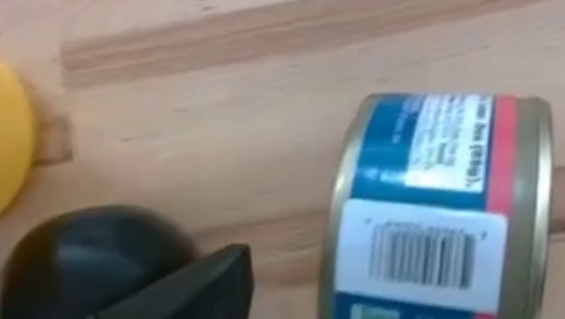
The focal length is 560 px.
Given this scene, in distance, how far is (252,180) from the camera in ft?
0.666

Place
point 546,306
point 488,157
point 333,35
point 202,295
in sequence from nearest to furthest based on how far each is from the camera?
point 202,295, point 488,157, point 546,306, point 333,35

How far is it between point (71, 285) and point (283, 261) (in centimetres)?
6.8

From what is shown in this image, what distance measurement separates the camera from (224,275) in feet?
0.302

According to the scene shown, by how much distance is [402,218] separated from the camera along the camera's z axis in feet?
0.364

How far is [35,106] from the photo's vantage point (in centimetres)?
22.4

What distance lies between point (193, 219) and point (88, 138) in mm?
49

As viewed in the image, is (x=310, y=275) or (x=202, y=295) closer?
(x=202, y=295)

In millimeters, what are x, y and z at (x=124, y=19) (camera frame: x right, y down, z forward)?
(-55, -50, 218)

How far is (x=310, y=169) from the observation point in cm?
19.8

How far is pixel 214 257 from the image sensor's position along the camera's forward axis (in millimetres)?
101

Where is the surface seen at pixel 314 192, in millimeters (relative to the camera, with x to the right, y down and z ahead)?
(12, 11, 197)

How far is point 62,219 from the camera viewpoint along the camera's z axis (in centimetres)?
17.4

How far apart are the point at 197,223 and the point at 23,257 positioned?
55 millimetres

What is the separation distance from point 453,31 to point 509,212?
102 millimetres

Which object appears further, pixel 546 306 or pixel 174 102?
pixel 174 102

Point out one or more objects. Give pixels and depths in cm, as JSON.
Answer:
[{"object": "blue-and-red labelled can", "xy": [431, 259], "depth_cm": 10.8}, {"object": "dark round fruit", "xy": [80, 276], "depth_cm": 16.1}]

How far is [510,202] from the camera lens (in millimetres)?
105
